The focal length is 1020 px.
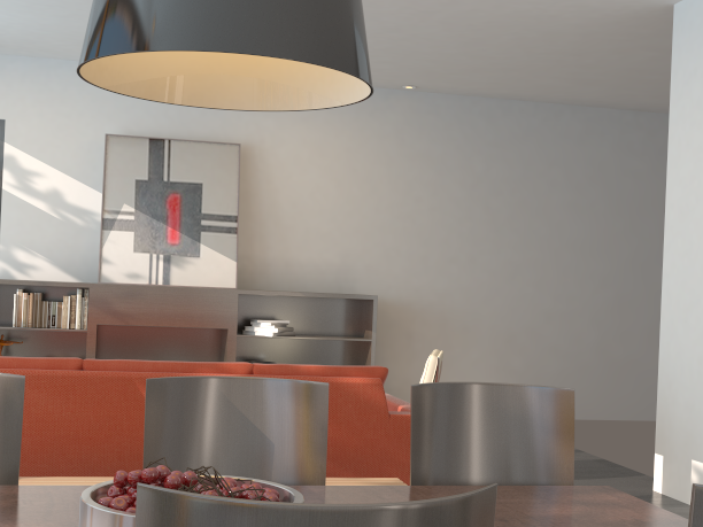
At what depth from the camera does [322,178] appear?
31.7 ft

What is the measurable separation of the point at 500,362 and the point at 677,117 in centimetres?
404

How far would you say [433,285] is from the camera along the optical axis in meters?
9.89

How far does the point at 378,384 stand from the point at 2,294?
5190mm

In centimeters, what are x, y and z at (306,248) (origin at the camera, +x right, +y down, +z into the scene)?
(-43, -14, 961)

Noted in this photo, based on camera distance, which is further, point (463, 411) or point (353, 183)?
point (353, 183)

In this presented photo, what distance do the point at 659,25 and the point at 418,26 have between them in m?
1.70

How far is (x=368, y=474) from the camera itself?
4818 mm

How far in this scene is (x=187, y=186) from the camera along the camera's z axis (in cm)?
917

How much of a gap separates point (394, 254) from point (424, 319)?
0.70 m

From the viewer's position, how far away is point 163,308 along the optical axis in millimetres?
8643

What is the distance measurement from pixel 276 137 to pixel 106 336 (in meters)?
2.48

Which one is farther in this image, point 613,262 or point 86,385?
point 613,262

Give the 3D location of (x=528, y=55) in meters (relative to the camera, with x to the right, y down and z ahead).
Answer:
(1.42, -1.67, 8.21)

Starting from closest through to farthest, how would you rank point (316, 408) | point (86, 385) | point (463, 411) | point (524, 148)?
1. point (316, 408)
2. point (463, 411)
3. point (86, 385)
4. point (524, 148)

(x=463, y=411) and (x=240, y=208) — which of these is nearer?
(x=463, y=411)

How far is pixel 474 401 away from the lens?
2885 millimetres

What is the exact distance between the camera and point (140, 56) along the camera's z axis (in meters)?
2.15

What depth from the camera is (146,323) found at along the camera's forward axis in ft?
28.2

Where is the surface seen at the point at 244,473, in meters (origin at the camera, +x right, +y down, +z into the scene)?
(-0.29, 0.56, 2.70)

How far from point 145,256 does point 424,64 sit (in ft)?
9.65

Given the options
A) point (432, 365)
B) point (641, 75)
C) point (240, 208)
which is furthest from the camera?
point (240, 208)

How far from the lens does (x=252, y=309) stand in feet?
30.6
